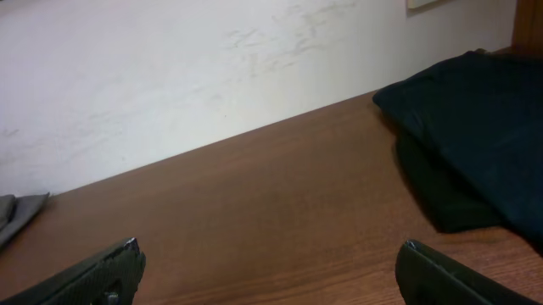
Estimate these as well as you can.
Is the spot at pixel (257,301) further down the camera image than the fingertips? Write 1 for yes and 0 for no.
1
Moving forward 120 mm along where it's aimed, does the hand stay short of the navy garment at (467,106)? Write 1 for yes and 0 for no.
1
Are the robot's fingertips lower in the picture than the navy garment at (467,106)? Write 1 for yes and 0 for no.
1
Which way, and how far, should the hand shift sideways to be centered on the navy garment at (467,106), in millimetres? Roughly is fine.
280 mm to the right
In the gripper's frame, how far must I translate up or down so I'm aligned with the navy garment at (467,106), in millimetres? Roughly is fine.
32 mm down
